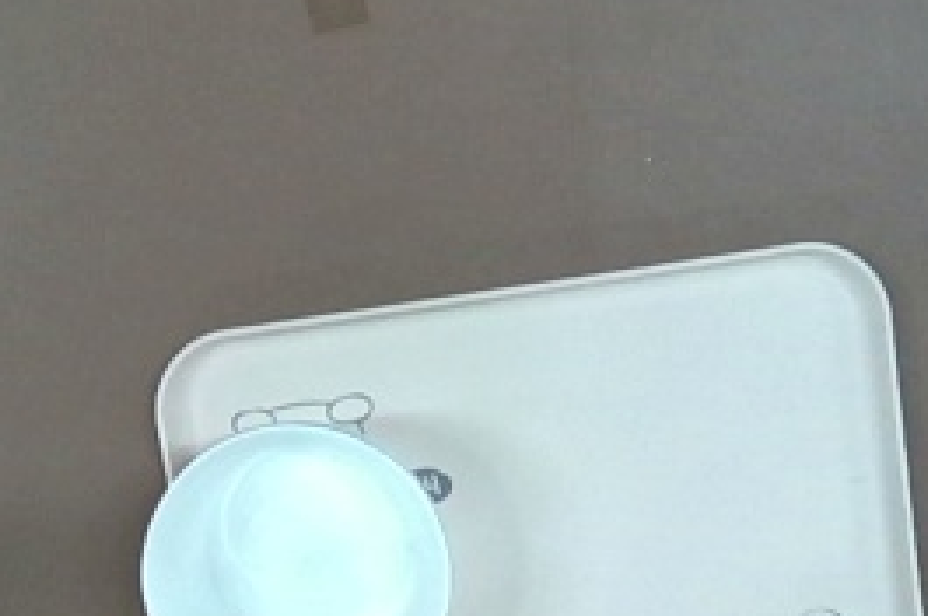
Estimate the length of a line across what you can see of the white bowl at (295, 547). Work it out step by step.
True span ≈ 11.9 cm
Opposite edges: (145, 575), (449, 575)
Span in the image = 449 - 145 = 304 px
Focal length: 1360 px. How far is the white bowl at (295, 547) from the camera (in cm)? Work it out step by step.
Depth = focal length · true span / span in the image = 1360 · 11.9 / 304 = 53.2 cm
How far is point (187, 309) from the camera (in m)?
0.567
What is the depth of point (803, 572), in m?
0.575
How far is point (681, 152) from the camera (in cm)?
55.5
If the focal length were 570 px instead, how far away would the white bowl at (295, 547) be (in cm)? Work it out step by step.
Depth = focal length · true span / span in the image = 570 · 11.9 / 304 = 22.3 cm
